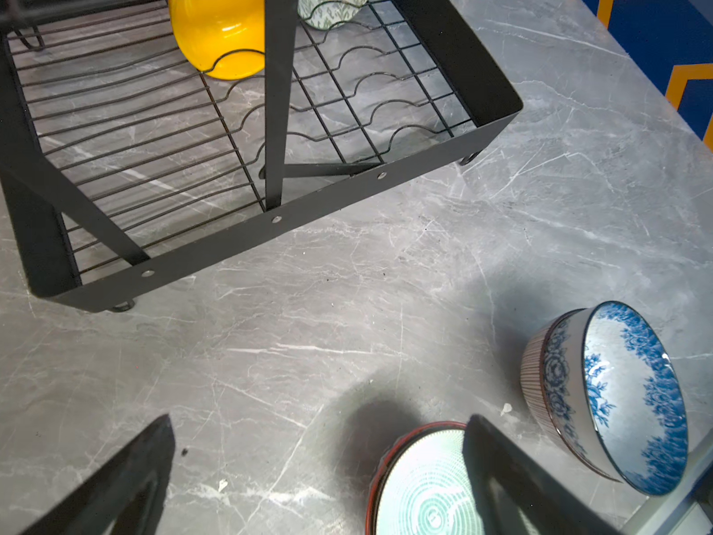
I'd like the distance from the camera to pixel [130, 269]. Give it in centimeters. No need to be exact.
Looks like 18 cm.

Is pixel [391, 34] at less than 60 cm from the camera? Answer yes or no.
Yes

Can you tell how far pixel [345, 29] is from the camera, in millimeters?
Approximately 358 mm.

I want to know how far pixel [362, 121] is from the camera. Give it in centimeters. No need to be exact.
Roughly 34 cm.

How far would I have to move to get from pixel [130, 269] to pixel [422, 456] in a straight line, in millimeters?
~222 mm

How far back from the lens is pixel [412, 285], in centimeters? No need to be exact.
Roughly 30 cm.

